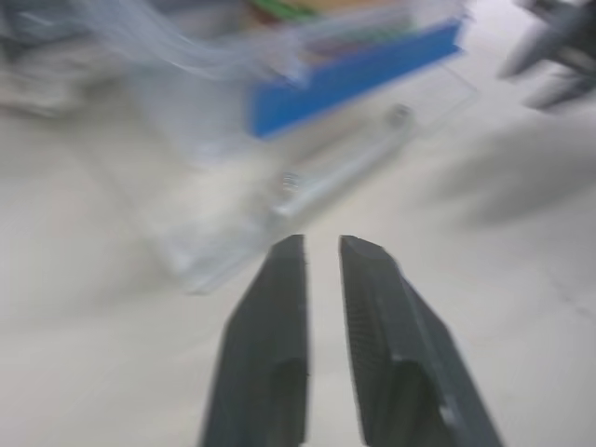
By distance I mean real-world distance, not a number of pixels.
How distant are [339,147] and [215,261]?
106 millimetres

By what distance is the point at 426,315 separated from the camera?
6.7cm

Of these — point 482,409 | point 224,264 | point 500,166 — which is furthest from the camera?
point 500,166

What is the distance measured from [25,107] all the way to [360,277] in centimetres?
22.0

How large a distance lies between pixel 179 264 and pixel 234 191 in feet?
0.169

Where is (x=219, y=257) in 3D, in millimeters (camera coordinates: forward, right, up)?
(182, -39, -16)

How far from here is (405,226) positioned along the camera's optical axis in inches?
8.29

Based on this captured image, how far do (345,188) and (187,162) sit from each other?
91mm

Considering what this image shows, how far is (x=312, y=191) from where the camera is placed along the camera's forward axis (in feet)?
0.691

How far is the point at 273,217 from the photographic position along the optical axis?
0.651ft

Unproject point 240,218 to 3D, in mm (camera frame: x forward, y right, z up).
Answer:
(196, -30, 3)

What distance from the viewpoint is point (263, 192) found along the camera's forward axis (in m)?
0.206

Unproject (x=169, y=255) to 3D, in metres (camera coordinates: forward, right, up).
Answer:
(0.179, -0.062, -0.015)

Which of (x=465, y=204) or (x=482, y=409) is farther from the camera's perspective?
(x=465, y=204)

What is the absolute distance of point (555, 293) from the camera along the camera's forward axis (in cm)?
20.4

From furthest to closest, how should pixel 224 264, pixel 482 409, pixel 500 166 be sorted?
1. pixel 500 166
2. pixel 224 264
3. pixel 482 409

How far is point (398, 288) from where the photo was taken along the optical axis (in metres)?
0.070

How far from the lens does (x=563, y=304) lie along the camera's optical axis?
0.660 feet

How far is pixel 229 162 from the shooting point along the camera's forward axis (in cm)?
21.2

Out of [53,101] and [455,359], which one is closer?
[455,359]

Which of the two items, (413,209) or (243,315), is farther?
(413,209)

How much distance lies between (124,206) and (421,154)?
18.3cm

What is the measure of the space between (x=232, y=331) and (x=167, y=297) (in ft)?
0.373
